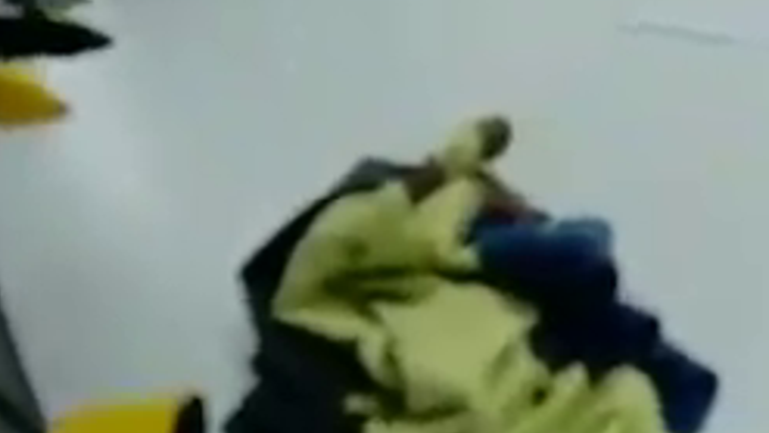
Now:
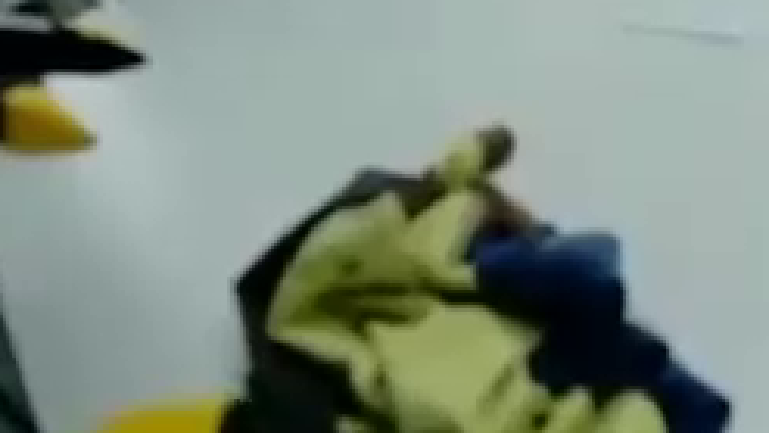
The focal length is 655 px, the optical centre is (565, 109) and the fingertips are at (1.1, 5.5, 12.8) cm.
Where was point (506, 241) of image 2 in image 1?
[506, 225]
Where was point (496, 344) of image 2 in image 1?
[498, 321]
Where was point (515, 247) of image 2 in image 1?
[515, 231]
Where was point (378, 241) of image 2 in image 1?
[383, 226]
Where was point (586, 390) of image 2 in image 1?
[583, 366]
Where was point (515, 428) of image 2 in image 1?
[517, 401]
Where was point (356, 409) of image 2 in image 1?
[366, 385]
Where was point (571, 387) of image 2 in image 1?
[568, 363]
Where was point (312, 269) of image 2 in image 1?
[319, 254]
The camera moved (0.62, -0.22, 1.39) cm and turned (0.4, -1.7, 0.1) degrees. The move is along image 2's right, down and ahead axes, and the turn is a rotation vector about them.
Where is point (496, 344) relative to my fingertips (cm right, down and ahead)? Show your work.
Same point in image 1: (498, 321)
Lens distortion: small
Corrected for the turn = (498, 321) rotated by (-0.4, 1.7, -0.1) degrees = (518, 326)
Parallax in x = 518 − 496 = 22 px
Pixels from centre = 518 − 565 = -47 px
Depth = (focal length × move right − pixels from centre × move ahead) / parallax = (655 × 0.62 − (-47) × 1.39) / 22 = (406.1 − (-65.33)) / 22 = 471.43 / 22 = 21.4 cm
Right of the camera ≈ -2.4 cm
Down from the camera ≈ 8.0 cm
Offset = (right, down, depth) − fingertips = (-2.4, 8.0, 21.4) − (1.1, 5.5, 12.8) = (-3.5, 2.5, 8.6) cm
Between the fingers? no
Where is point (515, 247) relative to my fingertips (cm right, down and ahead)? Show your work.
Same point in image 1: (515, 231)
Lens distortion: small
Corrected for the turn = (515, 231) rotated by (-0.4, 1.7, -0.1) degrees = (535, 236)
Parallax in x = 535 − 515 = 20 px
Pixels from centre = 535 − 565 = -30 px
Depth = (focal length × move right − pixels from centre × move ahead) / parallax = (655 × 0.62 − (-30) × 1.39) / 20 = (406.1 − (-41.7)) / 20 = 447.8 / 20 = 22.4 cm
Right of the camera = (x − centre x) × depth / focal length = (515 − 565) × 22.4 / 655 = -1.7 cm
Down from the camera = (y − centre y) × depth / focal length = (247 − 109) × 22.4 / 655 = 4.7 cm
Offset = (right, down, depth) − fingertips = (-1.7, 4.7, 22.4) − (1.1, 5.5, 12.8) = (-2.8, -0.8, 9.6) cm
Between the fingers? no
